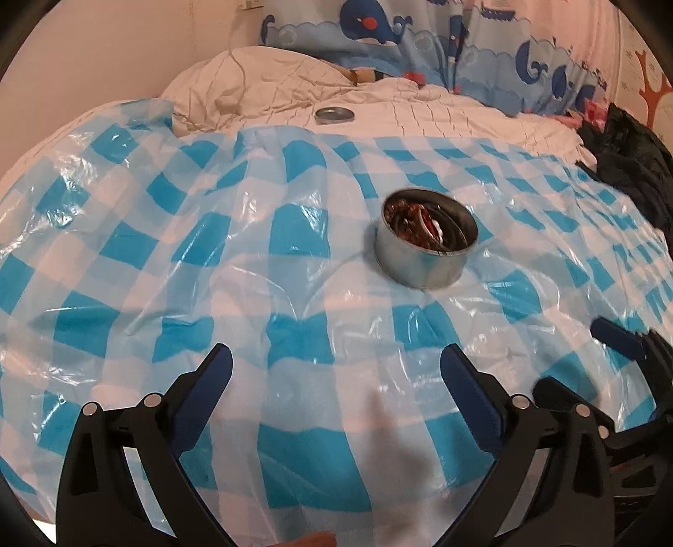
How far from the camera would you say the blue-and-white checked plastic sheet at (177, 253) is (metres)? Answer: 0.212 metres
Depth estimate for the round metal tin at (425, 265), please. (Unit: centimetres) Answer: 21.1 centimetres
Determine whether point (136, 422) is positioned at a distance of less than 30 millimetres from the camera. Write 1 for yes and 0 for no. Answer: 0
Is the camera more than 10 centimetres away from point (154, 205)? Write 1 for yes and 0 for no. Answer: 1
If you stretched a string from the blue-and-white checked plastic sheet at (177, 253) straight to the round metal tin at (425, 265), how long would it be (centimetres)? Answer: 22.5 centimetres
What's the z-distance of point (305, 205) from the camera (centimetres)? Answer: 24.8 centimetres
